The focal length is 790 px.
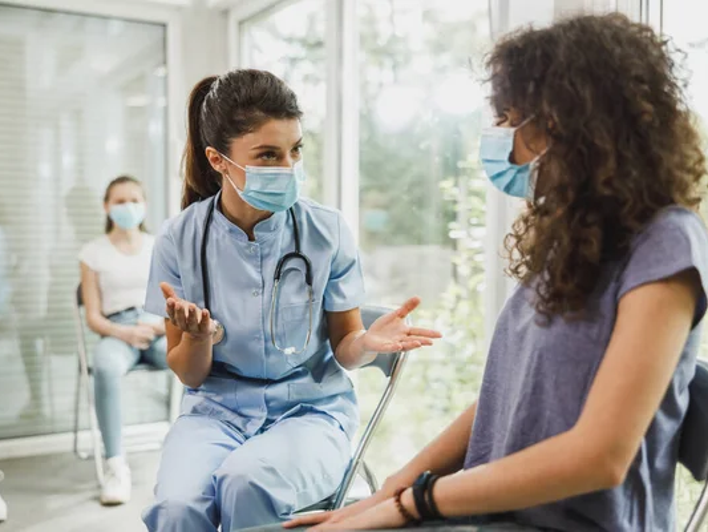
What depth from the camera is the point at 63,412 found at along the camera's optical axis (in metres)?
3.85

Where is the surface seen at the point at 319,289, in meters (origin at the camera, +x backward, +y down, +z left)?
(-1.71, 0.05, 0.08)

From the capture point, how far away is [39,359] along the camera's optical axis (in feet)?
12.4

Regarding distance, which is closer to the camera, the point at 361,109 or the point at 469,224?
the point at 469,224

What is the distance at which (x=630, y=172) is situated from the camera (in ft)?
3.32

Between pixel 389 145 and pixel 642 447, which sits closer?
pixel 642 447

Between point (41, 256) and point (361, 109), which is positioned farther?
point (41, 256)

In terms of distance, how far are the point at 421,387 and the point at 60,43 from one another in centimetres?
245

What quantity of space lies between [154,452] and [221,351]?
7.62 feet

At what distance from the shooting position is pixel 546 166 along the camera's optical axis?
1.09m

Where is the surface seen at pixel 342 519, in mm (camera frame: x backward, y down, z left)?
(-1172, 377, 18)

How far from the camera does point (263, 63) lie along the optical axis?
3888mm

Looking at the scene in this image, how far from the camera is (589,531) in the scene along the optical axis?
1.02 metres

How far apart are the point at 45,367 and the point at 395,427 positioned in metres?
1.84

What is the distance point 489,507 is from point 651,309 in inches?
12.6

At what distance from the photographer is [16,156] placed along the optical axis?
12.2ft

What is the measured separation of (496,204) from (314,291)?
2.12 feet

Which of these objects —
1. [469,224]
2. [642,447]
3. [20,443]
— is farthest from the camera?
[20,443]

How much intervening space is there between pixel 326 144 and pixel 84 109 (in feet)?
4.63

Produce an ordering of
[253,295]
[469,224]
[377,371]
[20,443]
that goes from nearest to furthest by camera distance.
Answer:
[253,295]
[469,224]
[377,371]
[20,443]

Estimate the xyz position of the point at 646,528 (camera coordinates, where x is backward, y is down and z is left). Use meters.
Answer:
(-1.04, 0.35, -0.39)

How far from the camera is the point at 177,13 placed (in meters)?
4.09

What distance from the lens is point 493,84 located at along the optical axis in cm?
113
